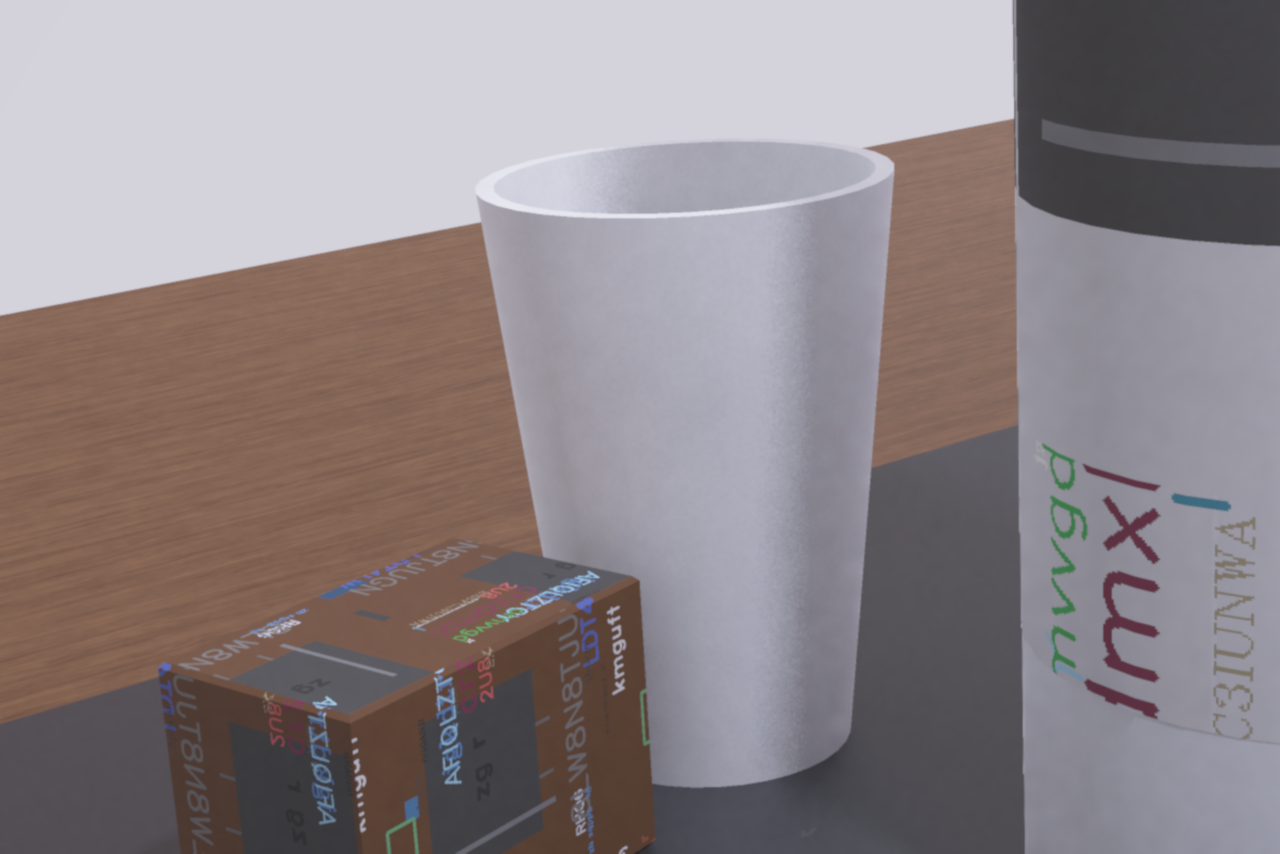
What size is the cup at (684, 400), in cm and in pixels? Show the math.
Actual size ≈ 11.3 cm
Opposite edges: (684, 140), (684, 786)
Apparent size = 786 - 140 = 646 px
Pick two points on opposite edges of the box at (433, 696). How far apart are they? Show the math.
Actual size ≈ 7.4 cm
Opposite edges: (161, 696), (646, 696)
Apparent size = 646 - 161 = 485 px
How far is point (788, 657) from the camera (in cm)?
38.8
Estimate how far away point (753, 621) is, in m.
0.383
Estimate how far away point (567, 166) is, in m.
0.413
